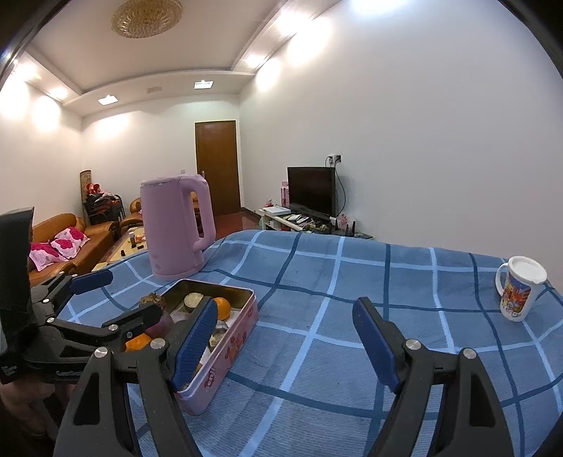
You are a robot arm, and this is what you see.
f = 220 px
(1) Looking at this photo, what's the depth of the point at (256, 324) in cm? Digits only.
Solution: 31.4
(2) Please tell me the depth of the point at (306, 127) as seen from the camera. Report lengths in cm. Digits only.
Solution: 214.6
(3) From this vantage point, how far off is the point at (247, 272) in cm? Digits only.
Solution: 45.6
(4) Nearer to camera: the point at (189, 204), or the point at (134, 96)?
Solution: point at (189, 204)
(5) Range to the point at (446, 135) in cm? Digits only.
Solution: 90.9
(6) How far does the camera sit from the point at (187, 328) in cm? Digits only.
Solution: 9.0
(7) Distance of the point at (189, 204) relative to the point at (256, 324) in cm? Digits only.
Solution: 29.9
